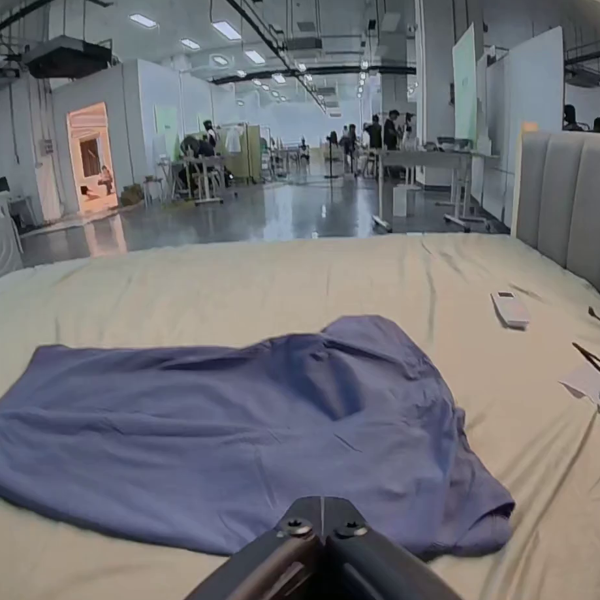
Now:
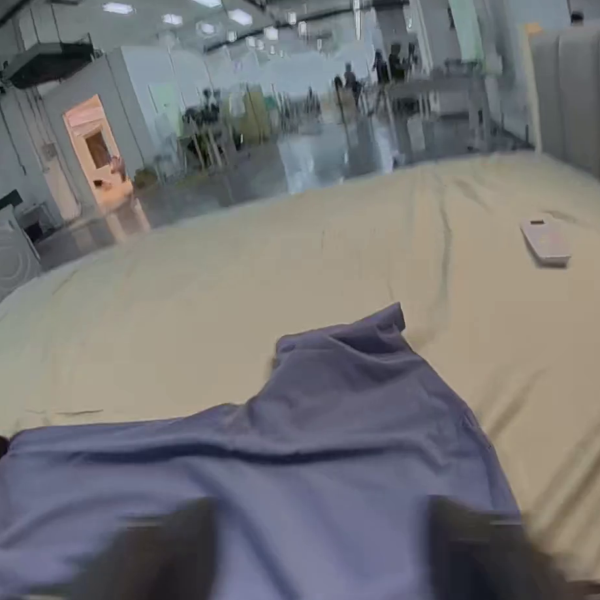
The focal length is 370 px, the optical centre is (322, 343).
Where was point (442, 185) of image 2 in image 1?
[428, 253]
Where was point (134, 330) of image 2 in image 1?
[155, 330]
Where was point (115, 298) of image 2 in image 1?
[128, 301]
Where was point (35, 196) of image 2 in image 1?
[22, 189]
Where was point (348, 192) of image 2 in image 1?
[345, 245]
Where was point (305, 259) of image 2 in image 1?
[313, 297]
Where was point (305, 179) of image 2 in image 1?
[282, 227]
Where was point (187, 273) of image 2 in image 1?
[201, 291]
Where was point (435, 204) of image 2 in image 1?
[422, 268]
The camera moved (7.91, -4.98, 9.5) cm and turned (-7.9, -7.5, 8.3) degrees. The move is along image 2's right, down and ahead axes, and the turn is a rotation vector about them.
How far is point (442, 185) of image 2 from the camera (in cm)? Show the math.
Match in image 1: (428, 253)
Lens distortion: too large to triangulate
Depth ≈ 72.2 cm
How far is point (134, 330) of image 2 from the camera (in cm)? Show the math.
Match in image 1: (155, 330)
Lens distortion: too large to triangulate
Depth ≈ 53.0 cm
